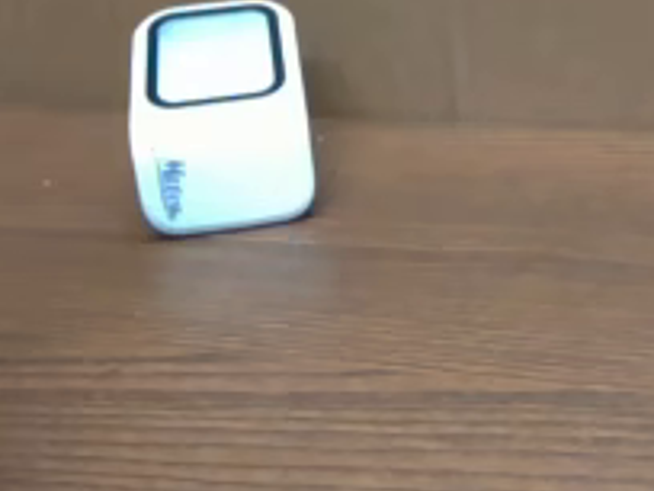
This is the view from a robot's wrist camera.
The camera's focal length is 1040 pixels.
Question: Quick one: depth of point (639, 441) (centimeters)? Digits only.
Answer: 37.5

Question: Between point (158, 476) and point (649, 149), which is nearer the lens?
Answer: point (158, 476)

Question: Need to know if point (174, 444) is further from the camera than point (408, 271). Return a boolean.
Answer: False

